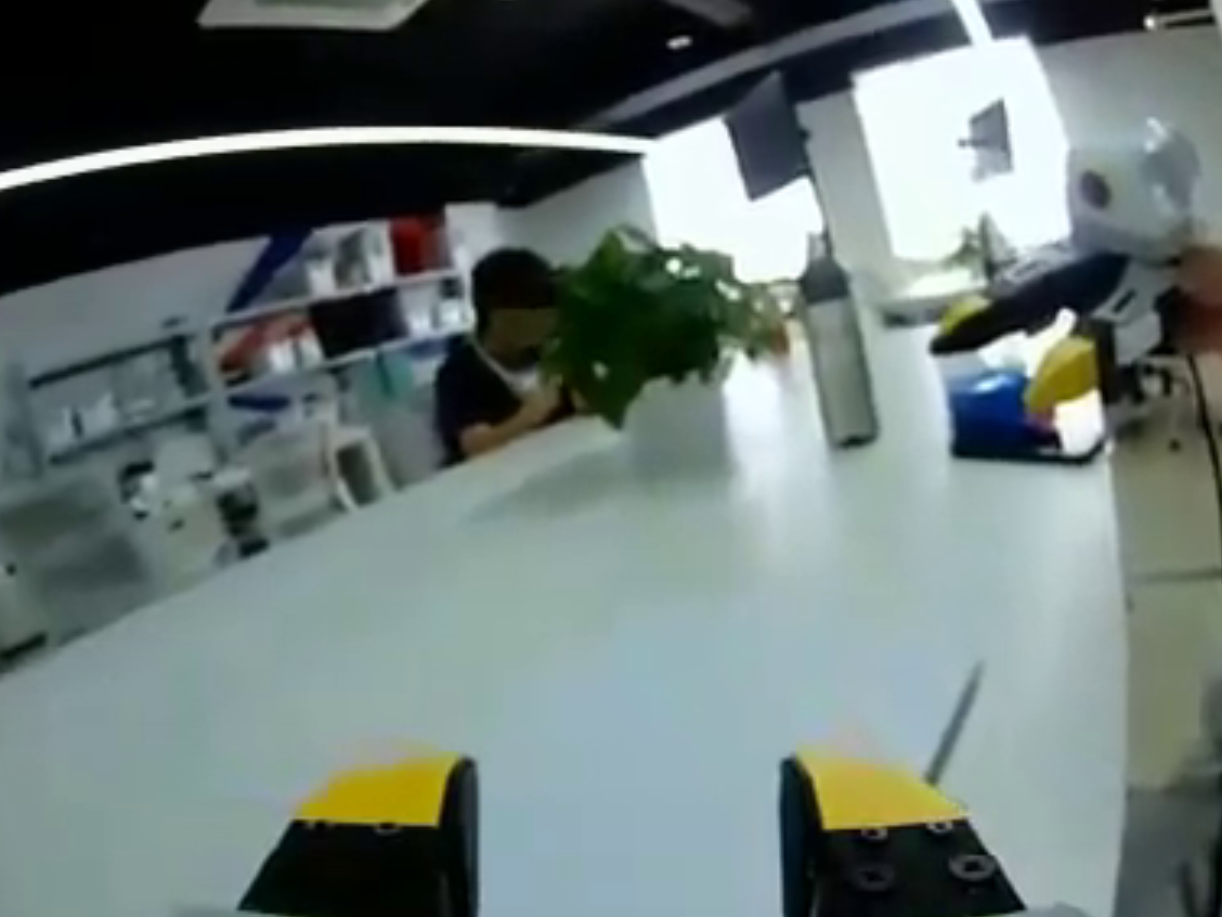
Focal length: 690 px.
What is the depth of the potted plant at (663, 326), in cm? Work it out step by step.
True size ≈ 25.3 cm
Edges: (616, 423), (700, 251)
Apparent size = √((700 − 616)² + (423 − 251)²) = 191 px
Distance from the camera = focal length × true size ÷ apparent size = 690 × 25.3 ÷ 191 = 91.4 cm
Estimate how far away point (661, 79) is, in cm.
499.0
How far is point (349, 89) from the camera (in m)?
3.572
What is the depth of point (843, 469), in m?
0.760
